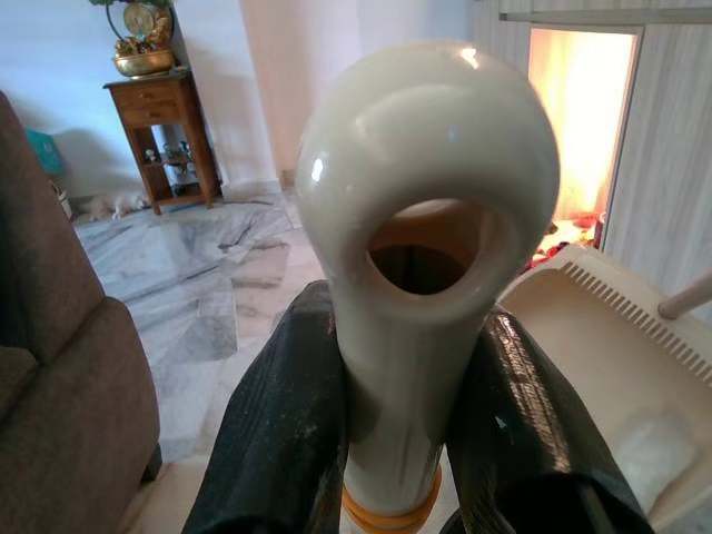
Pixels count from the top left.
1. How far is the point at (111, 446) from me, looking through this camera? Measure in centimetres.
78.4 centimetres
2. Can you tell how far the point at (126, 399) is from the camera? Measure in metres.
0.818 metres
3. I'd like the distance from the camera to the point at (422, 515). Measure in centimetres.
10.1 centimetres
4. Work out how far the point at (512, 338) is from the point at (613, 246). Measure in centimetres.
116.5 centimetres
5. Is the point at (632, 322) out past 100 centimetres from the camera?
No
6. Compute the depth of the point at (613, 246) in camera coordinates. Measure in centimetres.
108.1 centimetres
